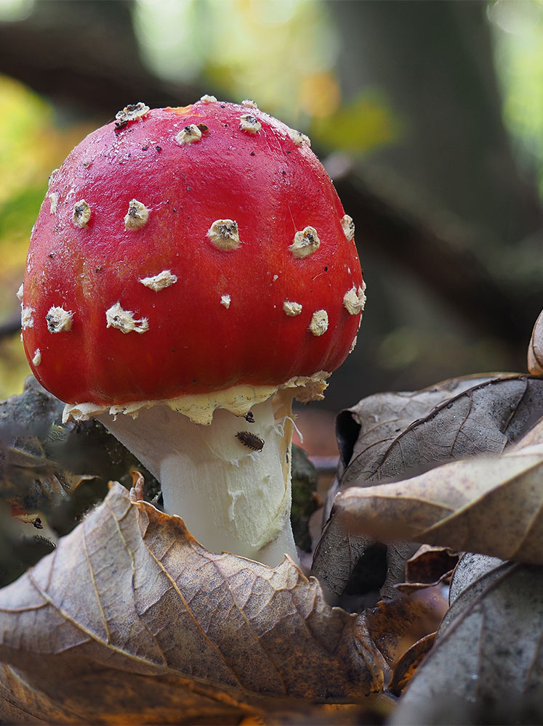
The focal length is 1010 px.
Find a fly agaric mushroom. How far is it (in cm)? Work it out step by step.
Pixel: (196, 303)
Edge pixels: (167, 111), (232, 550)
Size in the image = sqrt((232 - 167)^2 + (550 - 111)^2) = 444 px
Physical size: about 8.3 cm
Depth = focal length * physical size / size in the image = 1010 * 8.3 / 444 = 18.9 cm
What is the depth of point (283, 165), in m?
0.194
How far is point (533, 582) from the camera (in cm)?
15.7
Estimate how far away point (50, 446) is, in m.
0.227
